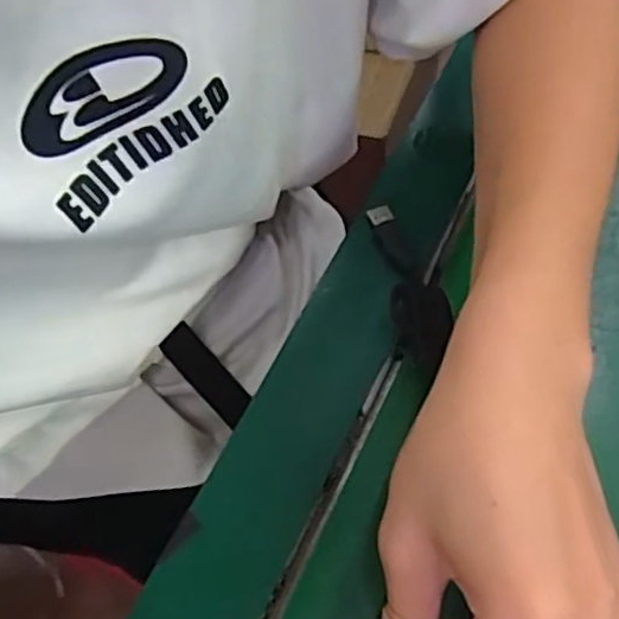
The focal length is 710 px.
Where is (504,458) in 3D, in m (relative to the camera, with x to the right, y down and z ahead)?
(0.063, 0.049, 0.221)

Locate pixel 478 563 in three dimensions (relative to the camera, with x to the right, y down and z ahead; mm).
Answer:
(53, 81, 214)

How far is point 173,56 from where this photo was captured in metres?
0.261

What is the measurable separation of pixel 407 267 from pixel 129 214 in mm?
151

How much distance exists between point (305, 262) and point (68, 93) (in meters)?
0.277

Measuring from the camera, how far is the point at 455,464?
9.04 inches

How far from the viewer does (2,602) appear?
108.6 cm

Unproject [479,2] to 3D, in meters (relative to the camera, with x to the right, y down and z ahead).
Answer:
(0.078, -0.138, 0.327)

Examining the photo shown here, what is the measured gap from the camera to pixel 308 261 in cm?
52.4

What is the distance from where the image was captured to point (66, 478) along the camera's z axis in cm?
46.3

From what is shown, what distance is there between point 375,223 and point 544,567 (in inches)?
9.21

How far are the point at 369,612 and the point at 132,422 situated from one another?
0.229m

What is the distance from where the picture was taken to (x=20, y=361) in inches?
13.86

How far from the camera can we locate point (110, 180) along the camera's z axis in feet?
0.935

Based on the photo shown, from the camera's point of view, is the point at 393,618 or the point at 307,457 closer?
the point at 393,618

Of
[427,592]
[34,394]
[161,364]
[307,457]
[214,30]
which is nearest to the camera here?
[427,592]

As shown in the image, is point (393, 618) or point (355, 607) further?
point (355, 607)

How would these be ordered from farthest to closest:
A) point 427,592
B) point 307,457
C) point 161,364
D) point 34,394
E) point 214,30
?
1. point 161,364
2. point 34,394
3. point 307,457
4. point 214,30
5. point 427,592

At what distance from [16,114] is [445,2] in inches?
7.52

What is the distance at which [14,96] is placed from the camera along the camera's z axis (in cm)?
24.9

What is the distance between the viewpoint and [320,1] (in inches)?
13.66

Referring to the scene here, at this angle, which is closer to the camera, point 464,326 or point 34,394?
point 464,326

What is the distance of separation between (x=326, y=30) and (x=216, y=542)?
25.1 cm
